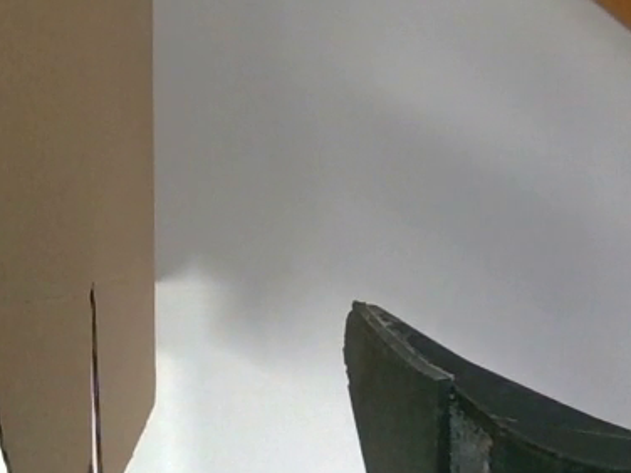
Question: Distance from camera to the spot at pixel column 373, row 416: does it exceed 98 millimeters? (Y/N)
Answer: Y

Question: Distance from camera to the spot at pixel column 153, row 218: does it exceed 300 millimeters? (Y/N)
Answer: Y

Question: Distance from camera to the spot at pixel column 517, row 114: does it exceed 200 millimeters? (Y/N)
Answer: Y

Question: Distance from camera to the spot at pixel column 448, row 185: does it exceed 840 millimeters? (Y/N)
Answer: N

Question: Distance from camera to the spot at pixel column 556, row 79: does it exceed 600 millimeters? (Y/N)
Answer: N

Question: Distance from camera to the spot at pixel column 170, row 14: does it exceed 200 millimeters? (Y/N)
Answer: Y

